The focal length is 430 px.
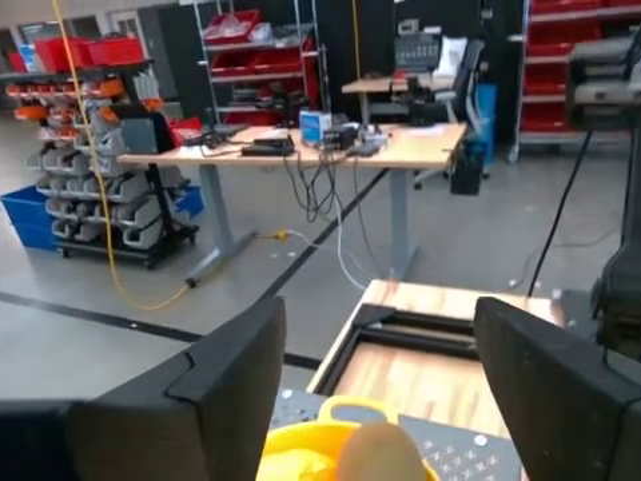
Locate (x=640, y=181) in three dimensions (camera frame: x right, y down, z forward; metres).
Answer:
(0.385, -0.072, 0.496)

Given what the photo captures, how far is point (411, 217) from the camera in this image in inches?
123.66

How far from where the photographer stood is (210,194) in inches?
109.29

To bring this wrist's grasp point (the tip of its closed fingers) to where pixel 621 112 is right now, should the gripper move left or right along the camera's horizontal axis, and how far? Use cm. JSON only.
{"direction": "right", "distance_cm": 17.4}

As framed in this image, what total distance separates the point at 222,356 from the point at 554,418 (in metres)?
0.058

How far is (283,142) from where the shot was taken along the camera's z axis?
2.198 metres

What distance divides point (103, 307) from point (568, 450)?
2770mm

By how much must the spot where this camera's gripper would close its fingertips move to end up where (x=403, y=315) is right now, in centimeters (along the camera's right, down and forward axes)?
(12.2, 10.4, 59.7)

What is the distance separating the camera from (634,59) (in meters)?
0.244

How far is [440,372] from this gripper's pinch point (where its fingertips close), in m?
0.547

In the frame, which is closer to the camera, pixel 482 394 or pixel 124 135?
pixel 482 394

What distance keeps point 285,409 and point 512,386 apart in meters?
0.327

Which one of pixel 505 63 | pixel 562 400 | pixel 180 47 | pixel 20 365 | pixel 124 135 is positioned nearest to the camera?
pixel 562 400

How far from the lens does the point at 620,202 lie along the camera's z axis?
3033 mm

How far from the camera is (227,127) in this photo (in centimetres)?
269.5

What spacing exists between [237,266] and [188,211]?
783 millimetres

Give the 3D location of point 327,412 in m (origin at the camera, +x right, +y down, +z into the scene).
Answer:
(0.005, 0.111, 0.279)

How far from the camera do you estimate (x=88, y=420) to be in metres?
0.039

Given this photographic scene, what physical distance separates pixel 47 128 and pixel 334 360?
117.58 inches

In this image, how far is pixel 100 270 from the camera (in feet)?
9.653

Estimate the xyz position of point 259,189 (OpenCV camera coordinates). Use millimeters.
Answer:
(-555, -474, 4042)

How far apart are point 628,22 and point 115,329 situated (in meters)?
4.361

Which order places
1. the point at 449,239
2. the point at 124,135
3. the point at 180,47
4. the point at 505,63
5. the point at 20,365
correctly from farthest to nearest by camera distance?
the point at 180,47
the point at 505,63
the point at 449,239
the point at 124,135
the point at 20,365

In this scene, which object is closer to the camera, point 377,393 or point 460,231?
point 377,393

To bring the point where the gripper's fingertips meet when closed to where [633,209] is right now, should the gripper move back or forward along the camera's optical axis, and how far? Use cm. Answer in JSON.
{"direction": "forward", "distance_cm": 39.5}

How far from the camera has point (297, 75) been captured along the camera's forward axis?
4.683 meters

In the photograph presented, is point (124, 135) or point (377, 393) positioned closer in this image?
point (377, 393)
